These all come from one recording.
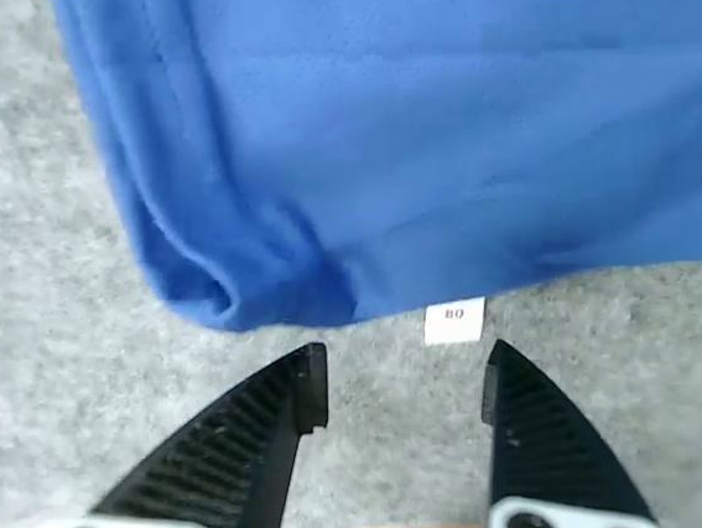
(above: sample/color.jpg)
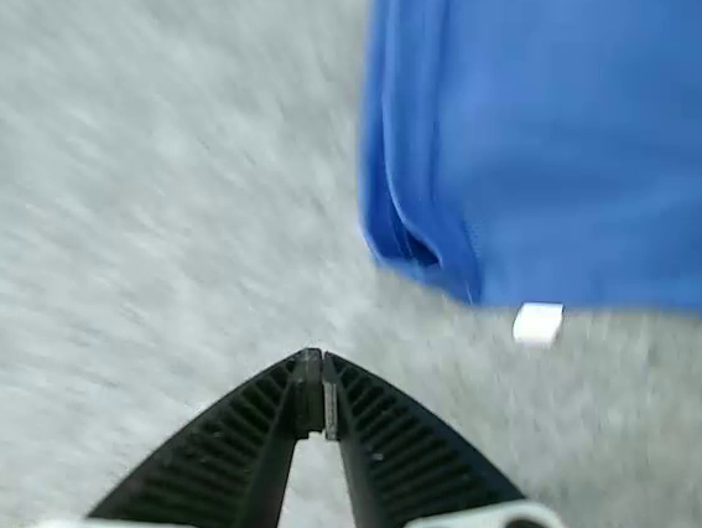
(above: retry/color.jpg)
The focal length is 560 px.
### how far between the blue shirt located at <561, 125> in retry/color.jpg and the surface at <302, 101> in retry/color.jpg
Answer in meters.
Around 0.086 m

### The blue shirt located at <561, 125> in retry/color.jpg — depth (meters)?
Around 0.187 m

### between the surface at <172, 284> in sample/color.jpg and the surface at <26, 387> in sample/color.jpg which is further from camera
The surface at <26, 387> in sample/color.jpg

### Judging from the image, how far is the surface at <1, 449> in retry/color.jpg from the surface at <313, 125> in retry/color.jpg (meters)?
Around 0.193 m

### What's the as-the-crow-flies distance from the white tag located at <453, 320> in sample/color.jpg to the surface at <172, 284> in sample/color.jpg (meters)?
Around 0.071 m

